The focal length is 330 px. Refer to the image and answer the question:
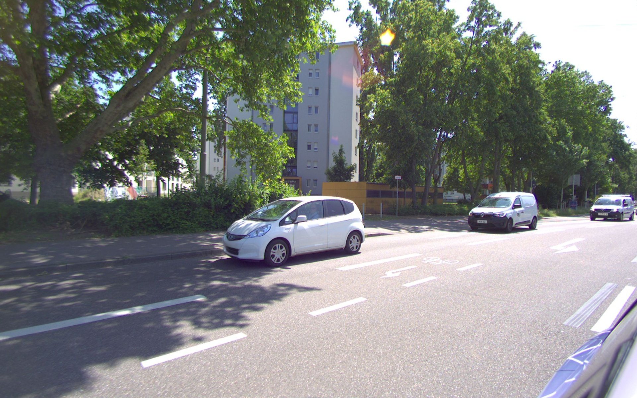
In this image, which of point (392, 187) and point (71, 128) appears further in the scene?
point (392, 187)

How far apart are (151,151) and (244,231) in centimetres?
2790

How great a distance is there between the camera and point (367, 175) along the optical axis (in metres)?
67.7

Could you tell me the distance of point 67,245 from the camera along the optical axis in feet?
27.9

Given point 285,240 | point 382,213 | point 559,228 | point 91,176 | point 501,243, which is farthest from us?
point 91,176

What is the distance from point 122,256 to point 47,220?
5112 mm

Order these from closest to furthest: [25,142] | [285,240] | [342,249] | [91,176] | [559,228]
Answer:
1. [285,240]
2. [342,249]
3. [25,142]
4. [559,228]
5. [91,176]

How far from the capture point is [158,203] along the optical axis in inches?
446

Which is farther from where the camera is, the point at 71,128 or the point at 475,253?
the point at 71,128

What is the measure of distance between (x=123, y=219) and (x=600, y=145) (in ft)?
166

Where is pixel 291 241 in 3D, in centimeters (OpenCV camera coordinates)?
(-52, 102, 751)

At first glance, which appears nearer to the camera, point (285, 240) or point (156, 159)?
point (285, 240)

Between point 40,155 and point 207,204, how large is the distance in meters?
5.67

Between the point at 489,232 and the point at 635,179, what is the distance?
6390cm

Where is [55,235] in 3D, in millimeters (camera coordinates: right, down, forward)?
(-7465, 1125, 9493)

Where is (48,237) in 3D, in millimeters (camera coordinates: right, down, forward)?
(-7499, 1146, 9313)

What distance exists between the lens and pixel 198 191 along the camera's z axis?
12531 millimetres

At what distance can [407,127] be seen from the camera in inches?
964

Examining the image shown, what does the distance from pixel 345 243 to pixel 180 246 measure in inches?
173

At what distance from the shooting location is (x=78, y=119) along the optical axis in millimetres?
17366

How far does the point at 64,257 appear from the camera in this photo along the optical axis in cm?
715

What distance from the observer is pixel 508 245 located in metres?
10.4

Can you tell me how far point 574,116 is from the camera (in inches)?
1427
